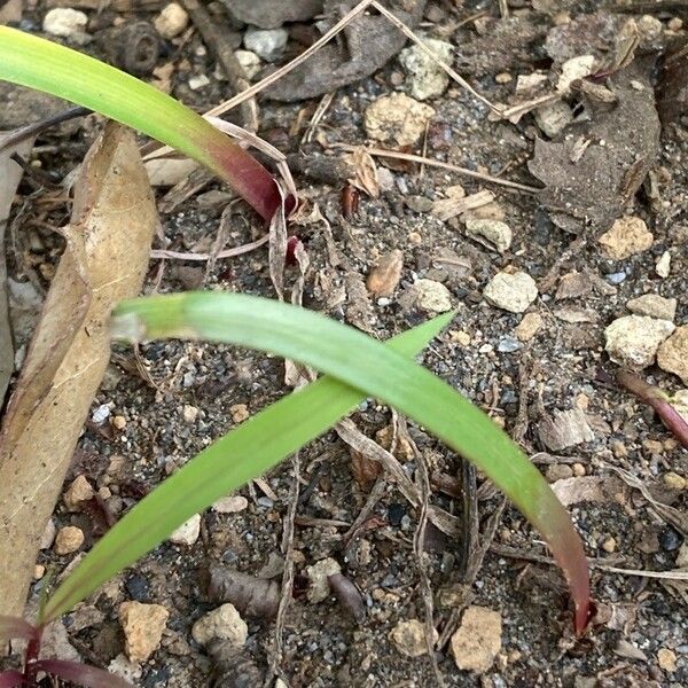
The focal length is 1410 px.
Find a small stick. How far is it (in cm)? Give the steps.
Position in the image: (439, 164)
Edges: (334, 143), (540, 189)
Span in the image = √((540 − 334)² + (189 − 143)²) = 211 px
Real span ≈ 5.3 cm
Distance = focal length × real span ÷ span in the image = 1410 × 5.3 ÷ 211 = 35.4 cm
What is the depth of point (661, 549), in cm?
31.3
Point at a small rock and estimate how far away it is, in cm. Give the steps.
Position in the image: (397, 119)
Edges: (364, 120), (434, 114)
Span in the image = √((434 − 364)² + (120 − 114)²) = 70 px
Real span ≈ 1.8 cm
Distance = focal length × real span ÷ span in the image = 1410 × 1.8 ÷ 70 = 36.3 cm
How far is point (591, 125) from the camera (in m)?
0.357
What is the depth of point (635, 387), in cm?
32.9
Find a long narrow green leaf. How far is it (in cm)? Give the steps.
Position in the image: (375, 382)
Edges: (127, 303), (581, 544)
Span in the image = √((581 − 127)² + (544 − 303)²) = 514 px
Real span ≈ 9.2 cm
Distance = focal length × real span ÷ span in the image = 1410 × 9.2 ÷ 514 = 25.2 cm
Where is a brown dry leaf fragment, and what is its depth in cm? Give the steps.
Position in the image: (244, 592)
Edges: (210, 578), (278, 606)
Span in the image = √((278 − 210)² + (606 − 578)²) = 74 px
Real span ≈ 1.6 cm
Distance = focal length × real span ÷ span in the image = 1410 × 1.6 ÷ 74 = 30.5 cm
